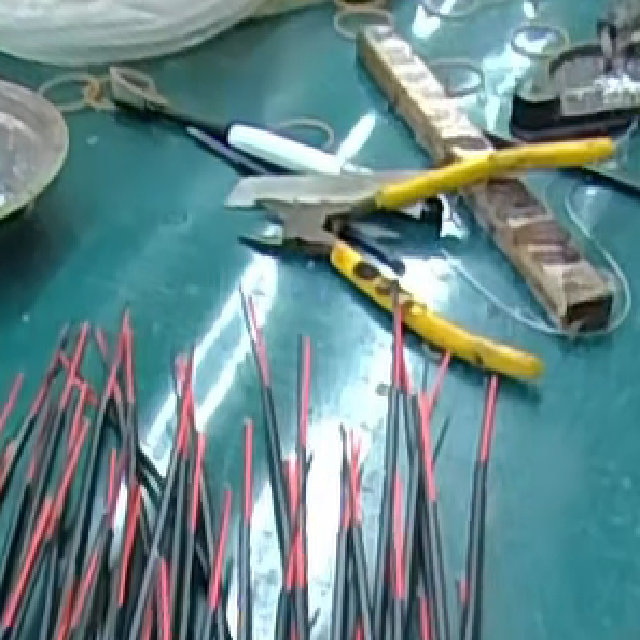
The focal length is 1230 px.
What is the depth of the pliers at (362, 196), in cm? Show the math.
Edges: (229, 206), (615, 145)
Physical size across the view: about 17.0 cm
Size in pixels = sqrt((615 - 229)^2 + (206 - 145)^2) = 391 px
Depth = focal length * physical size / size in pixels = 1230 * 17.0 / 391 = 53.5 cm
